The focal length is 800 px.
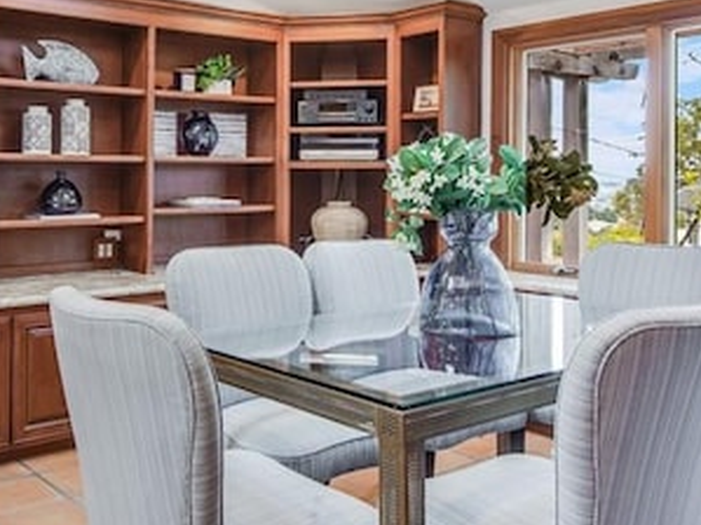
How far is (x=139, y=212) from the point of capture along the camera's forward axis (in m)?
4.07

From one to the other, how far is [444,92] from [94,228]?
1.98 meters

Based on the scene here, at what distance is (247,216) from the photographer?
4763 millimetres

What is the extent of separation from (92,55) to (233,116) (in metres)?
0.92

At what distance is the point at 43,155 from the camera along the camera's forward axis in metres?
3.61

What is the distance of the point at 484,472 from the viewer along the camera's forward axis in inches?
81.3

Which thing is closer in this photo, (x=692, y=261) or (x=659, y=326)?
(x=659, y=326)

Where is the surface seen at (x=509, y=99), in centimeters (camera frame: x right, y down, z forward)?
(83, -89, 449)

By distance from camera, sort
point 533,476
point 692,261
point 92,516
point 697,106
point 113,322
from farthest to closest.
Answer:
point 697,106 → point 692,261 → point 533,476 → point 92,516 → point 113,322

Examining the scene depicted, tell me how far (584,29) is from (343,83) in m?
1.24

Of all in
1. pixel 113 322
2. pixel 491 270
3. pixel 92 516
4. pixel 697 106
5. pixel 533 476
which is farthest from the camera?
pixel 697 106

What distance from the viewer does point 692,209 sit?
4059 millimetres

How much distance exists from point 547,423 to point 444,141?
1.34 m

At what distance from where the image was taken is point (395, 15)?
14.5 feet

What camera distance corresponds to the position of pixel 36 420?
3402mm

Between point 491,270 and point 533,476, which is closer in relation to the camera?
point 533,476

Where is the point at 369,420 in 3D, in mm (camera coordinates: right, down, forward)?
(30, 322, 1701)

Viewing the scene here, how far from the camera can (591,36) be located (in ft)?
13.8

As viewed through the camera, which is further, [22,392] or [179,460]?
[22,392]

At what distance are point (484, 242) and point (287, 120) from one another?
2.29 metres

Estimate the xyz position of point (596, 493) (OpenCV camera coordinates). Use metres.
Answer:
(0.40, 0.39, 1.49)

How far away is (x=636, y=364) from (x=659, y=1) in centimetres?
299

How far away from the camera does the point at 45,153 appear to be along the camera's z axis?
12.0ft
